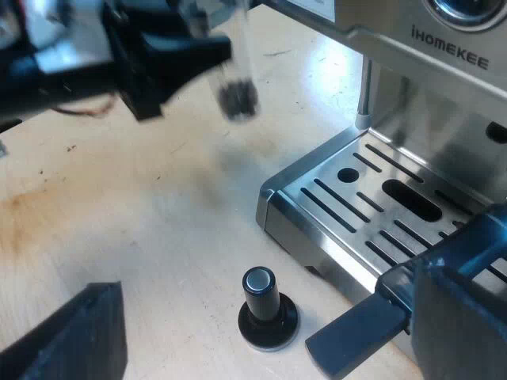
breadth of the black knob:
4.6 cm
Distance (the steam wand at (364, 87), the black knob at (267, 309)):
19.9 cm
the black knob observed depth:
37.0 cm
